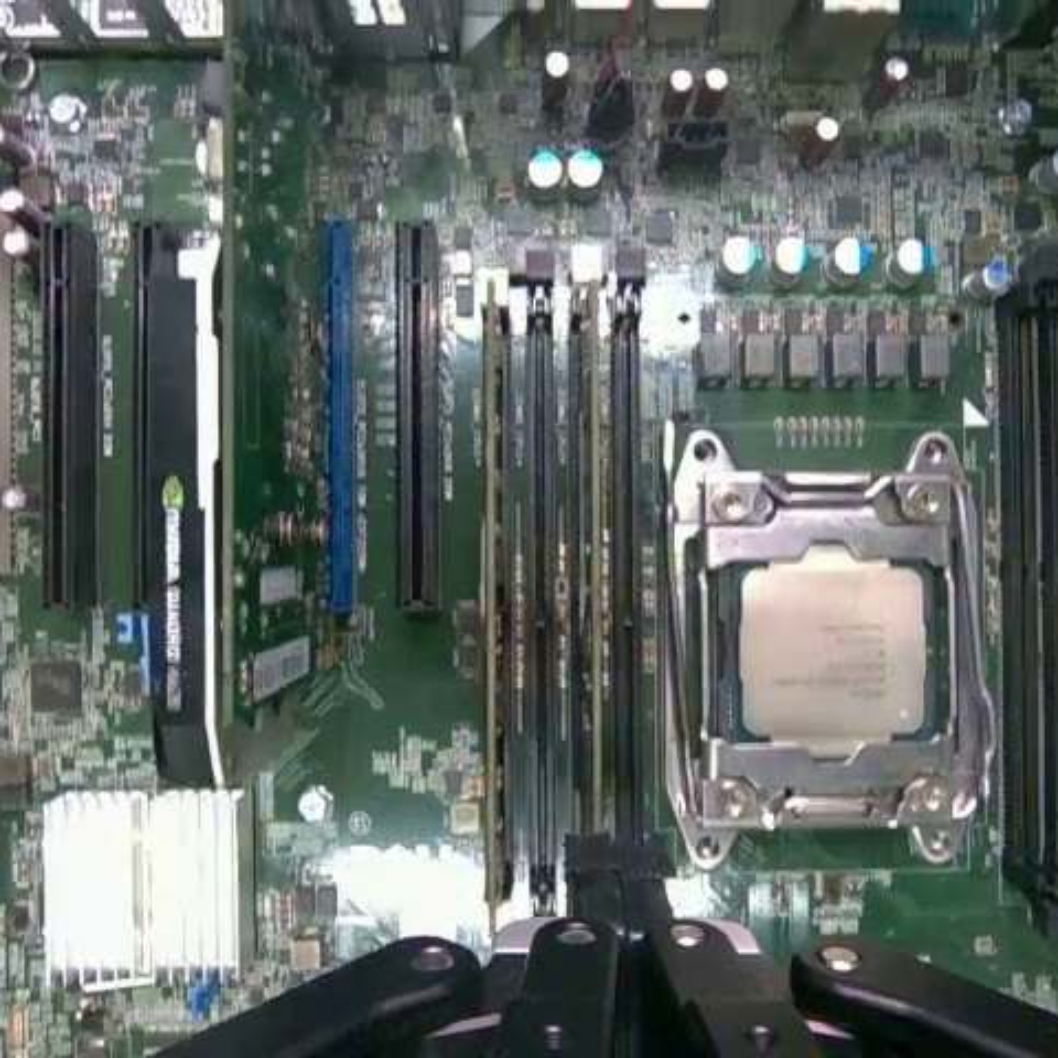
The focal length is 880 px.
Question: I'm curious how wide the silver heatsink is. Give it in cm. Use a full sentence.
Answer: The estimated width of the silver heatsink is 4.3 centimeters.

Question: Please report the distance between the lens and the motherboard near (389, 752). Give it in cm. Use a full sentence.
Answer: Along the camera's viewing axis, the motherboard near (389, 752) is 20.7 centimeters out.

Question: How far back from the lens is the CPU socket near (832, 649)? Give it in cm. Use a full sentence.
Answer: The CPU socket near (832, 649) is at a depth of 20.2 centimeters.

